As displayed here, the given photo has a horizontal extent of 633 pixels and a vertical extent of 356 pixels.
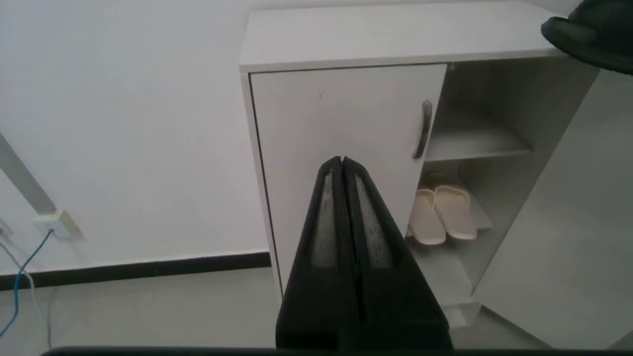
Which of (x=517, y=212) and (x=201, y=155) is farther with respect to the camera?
(x=201, y=155)

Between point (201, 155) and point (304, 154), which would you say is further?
point (201, 155)

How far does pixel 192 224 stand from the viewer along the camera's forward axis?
0.905 m

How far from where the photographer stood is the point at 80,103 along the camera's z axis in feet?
2.152

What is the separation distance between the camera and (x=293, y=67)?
1.224 ft

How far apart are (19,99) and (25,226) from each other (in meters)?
0.387

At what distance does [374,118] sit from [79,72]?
0.574 metres

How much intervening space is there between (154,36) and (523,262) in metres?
0.846

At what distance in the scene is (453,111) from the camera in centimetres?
70.3

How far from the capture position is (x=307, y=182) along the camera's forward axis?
484 mm

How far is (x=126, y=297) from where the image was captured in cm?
97.2

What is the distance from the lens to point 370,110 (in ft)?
1.392

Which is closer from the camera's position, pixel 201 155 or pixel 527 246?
pixel 527 246

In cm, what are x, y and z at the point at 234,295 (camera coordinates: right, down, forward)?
(-24.2, 33.9, 97.6)

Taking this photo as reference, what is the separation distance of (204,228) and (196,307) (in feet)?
0.785

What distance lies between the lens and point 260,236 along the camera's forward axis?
0.957 m

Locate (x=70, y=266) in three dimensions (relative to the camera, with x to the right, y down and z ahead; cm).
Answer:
(-72.0, 24.9, 95.5)

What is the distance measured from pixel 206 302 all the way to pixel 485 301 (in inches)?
29.79

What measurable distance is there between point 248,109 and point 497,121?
1.768 ft

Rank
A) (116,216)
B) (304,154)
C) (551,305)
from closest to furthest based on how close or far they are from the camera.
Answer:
(304,154), (551,305), (116,216)

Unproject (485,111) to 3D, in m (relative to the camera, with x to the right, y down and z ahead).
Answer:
(0.365, -0.152, 0.704)

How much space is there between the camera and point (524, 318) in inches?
29.37

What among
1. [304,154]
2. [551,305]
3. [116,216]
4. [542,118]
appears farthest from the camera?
[116,216]
